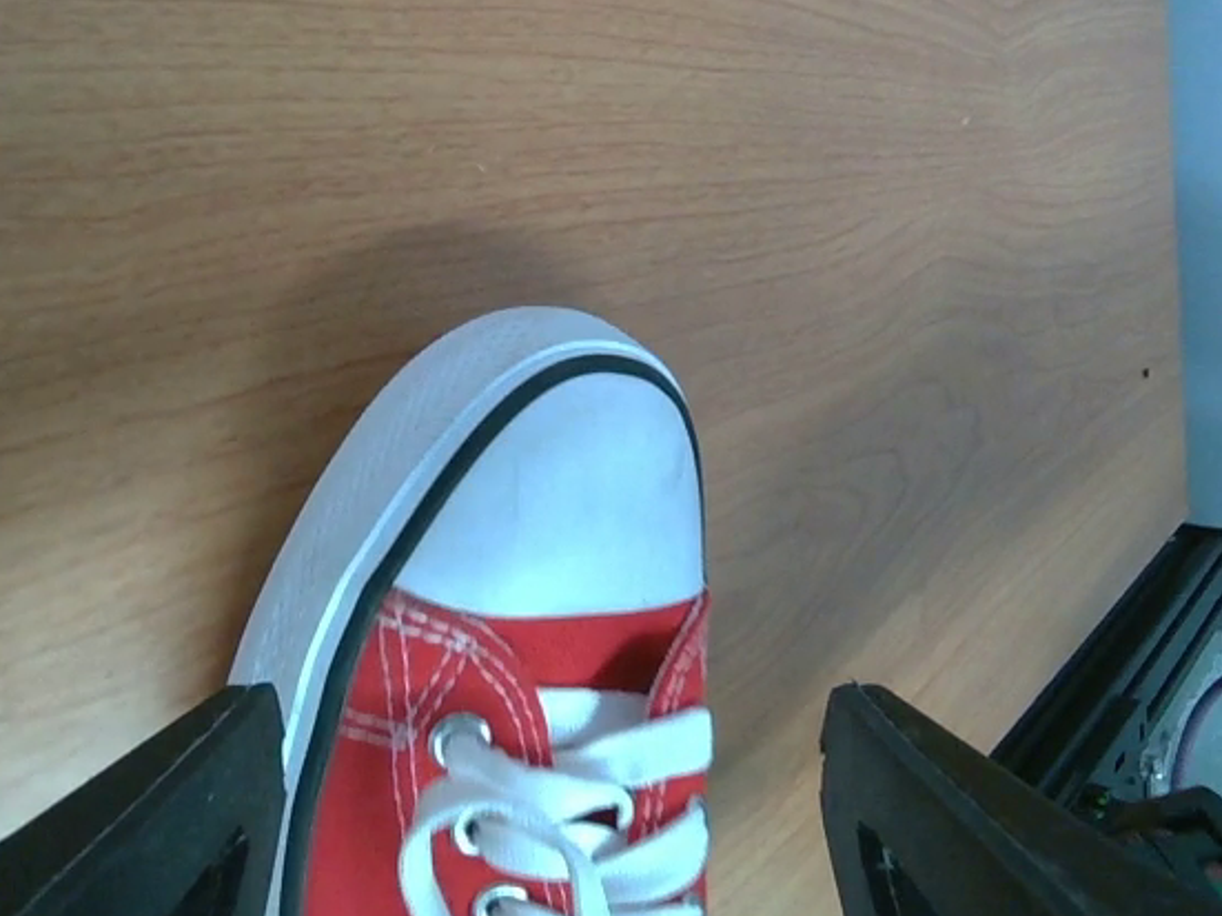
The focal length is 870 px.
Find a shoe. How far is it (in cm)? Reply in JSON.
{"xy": [480, 626], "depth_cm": 13.3}
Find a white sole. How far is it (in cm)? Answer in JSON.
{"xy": [464, 375], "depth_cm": 14.0}
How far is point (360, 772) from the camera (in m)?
0.13
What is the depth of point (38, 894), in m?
0.06
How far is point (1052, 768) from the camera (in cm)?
40.2
